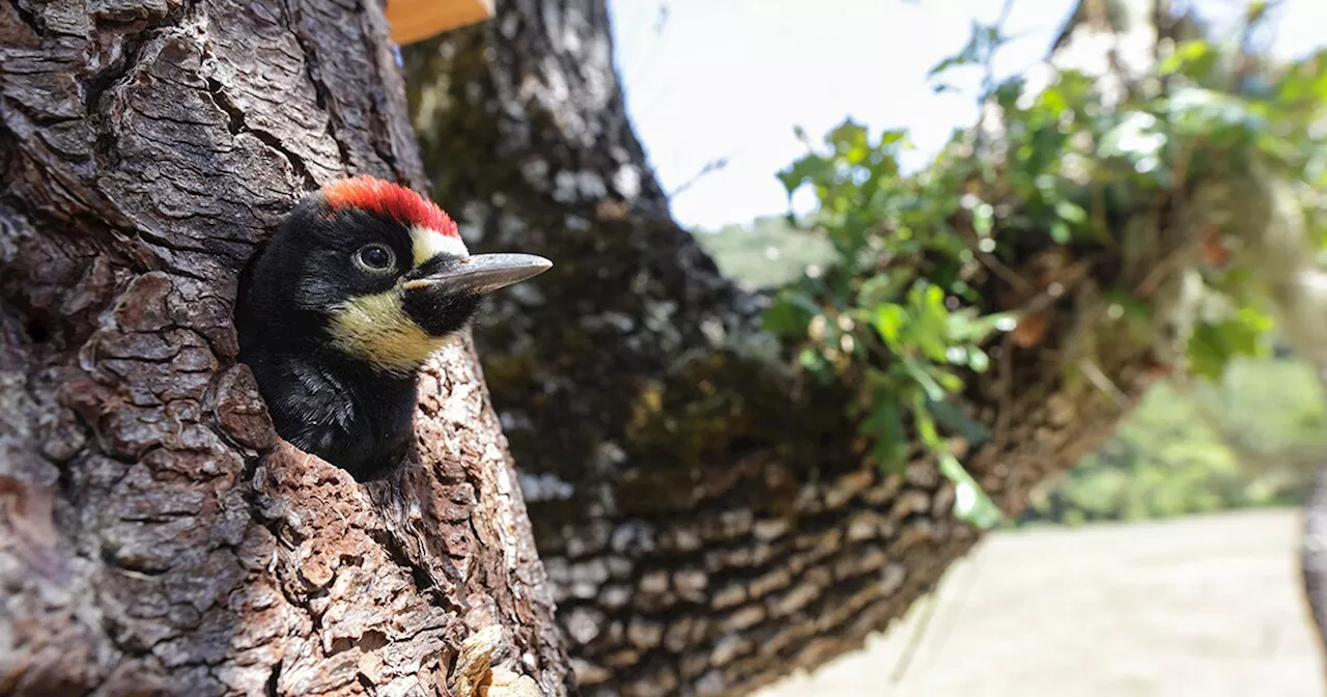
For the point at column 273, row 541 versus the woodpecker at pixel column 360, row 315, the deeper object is the woodpecker at pixel column 360, row 315.
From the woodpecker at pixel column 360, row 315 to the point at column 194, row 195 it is 1.7in.
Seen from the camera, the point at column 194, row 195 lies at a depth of 7.3in.
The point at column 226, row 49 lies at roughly 7.9in from the camera.
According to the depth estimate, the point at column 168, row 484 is 6.5in from the camera.
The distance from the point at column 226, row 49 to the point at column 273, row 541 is 3.7in.
